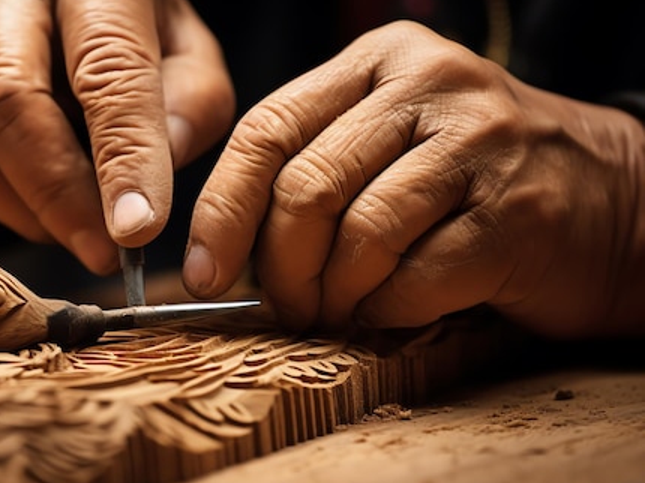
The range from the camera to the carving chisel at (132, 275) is 0.362 meters.
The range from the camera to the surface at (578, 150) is 0.369 meters.
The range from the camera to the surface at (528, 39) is 0.483 meters.
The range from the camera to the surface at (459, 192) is 0.345 meters.
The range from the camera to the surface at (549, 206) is 0.353 meters.
